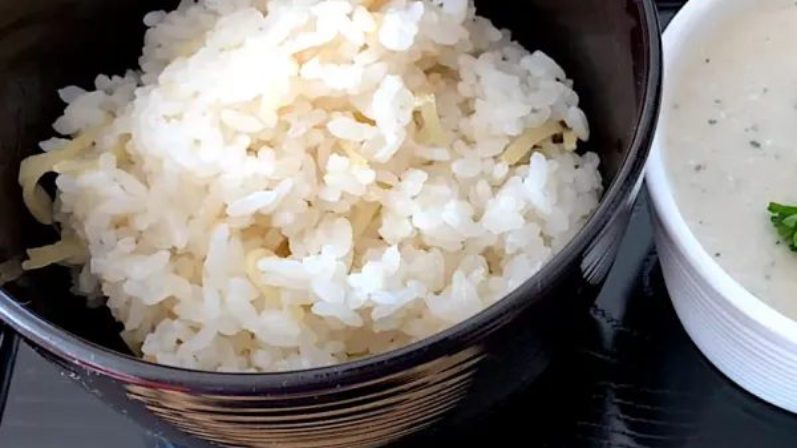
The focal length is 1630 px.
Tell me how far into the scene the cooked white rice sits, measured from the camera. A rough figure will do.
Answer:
0.31 m
